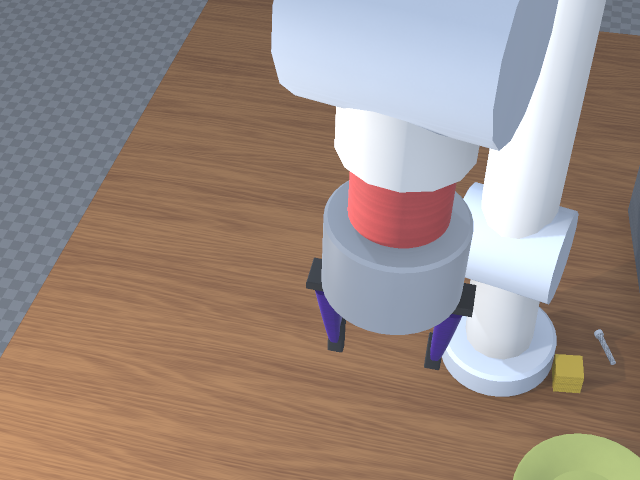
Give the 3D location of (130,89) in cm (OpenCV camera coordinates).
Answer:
(-48.1, -38.2, 245.9)

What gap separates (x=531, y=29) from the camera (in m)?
0.401

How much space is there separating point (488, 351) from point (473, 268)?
132 millimetres

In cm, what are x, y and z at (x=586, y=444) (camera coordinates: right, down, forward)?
(26.0, 19.9, 94.5)

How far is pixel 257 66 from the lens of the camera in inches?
55.47

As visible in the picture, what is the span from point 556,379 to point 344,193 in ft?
1.813

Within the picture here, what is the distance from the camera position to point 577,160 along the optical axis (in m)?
1.242

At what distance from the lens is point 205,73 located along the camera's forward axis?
1404mm

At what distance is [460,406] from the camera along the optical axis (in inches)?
39.38

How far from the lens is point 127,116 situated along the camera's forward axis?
2386 millimetres

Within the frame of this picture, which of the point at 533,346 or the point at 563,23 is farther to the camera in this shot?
the point at 533,346

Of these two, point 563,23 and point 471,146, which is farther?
point 563,23

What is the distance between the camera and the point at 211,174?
1257 millimetres

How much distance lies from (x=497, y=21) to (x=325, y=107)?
38.53 inches

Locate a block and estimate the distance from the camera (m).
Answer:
(567, 373), 0.988 m

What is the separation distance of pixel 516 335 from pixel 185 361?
356 mm

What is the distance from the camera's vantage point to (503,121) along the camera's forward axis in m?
0.405

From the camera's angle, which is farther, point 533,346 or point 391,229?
point 533,346
